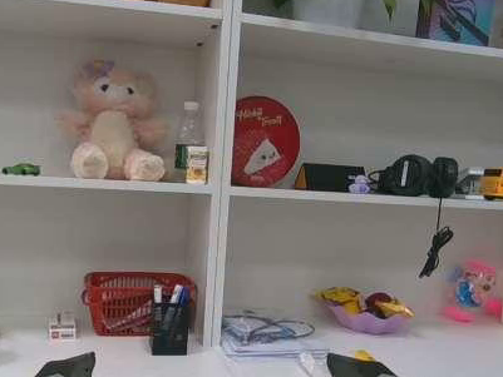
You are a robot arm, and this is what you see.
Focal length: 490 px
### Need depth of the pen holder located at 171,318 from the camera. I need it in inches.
38.6 inches

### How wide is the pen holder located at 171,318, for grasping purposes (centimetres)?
7.3 centimetres

